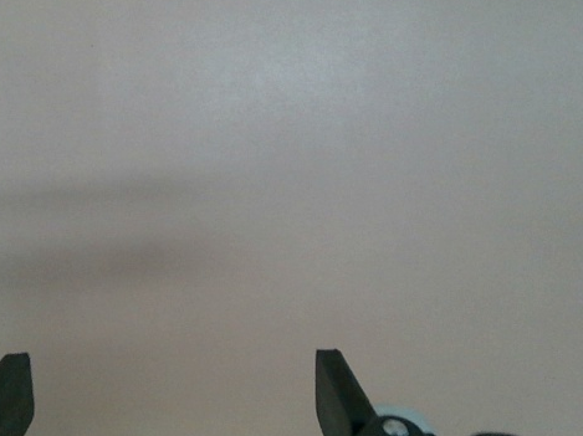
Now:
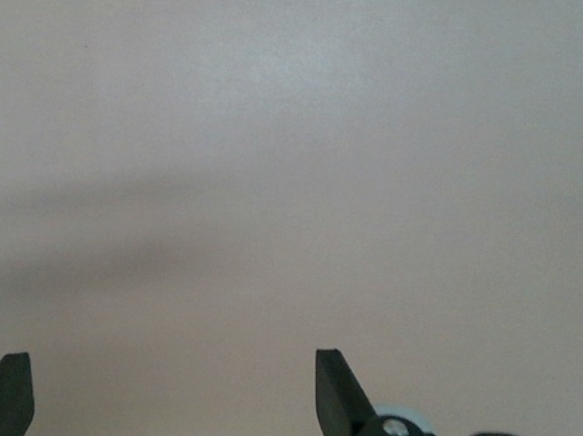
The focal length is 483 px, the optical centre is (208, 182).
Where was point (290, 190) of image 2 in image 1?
[288, 197]
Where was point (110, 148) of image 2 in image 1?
[110, 147]
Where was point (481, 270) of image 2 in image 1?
[475, 284]
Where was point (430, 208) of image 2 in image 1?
[427, 221]
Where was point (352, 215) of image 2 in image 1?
[349, 225]
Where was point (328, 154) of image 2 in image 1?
[328, 163]
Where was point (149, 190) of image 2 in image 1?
[148, 191]
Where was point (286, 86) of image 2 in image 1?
[289, 93]
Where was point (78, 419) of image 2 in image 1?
[67, 416]
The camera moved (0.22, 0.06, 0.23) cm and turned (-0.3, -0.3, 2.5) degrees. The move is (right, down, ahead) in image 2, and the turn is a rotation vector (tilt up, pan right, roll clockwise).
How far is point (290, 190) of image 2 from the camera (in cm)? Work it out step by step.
In image 1: (288, 197)
Lens distortion: small
Corrected for the turn = (288, 197) rotated by (0.3, 0.3, -2.5) degrees = (291, 191)
Shift in x = 291 − 290 = 1 px, too small to triangulate
Depth by eye ≈ 62.6 cm
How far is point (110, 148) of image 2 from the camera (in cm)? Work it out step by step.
In image 1: (110, 147)
Lens distortion: small
Corrected for the turn = (110, 147) rotated by (0.3, 0.3, -2.5) degrees = (111, 149)
Shift in x = 111 − 110 = 1 px, too small to triangulate
Depth by eye ≈ 61.9 cm
